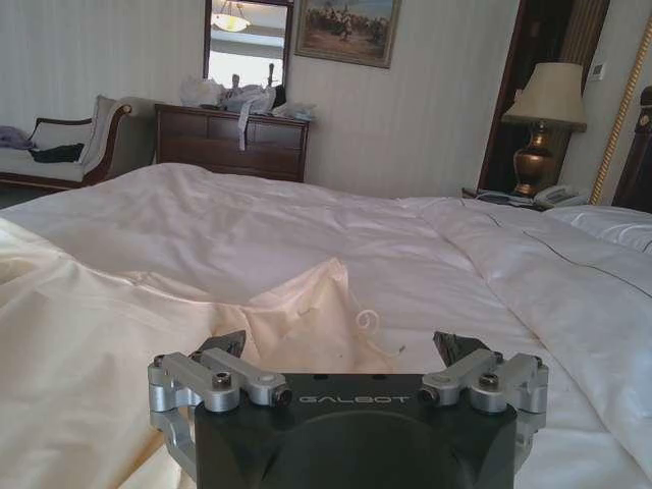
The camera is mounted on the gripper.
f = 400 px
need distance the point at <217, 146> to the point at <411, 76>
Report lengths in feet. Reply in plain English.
Around 5.7 ft.
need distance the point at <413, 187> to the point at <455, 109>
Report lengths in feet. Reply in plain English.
Around 2.5 ft.
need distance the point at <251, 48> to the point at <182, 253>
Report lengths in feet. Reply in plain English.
Around 10.1 ft.
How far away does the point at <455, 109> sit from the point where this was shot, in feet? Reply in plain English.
Around 11.4 ft.
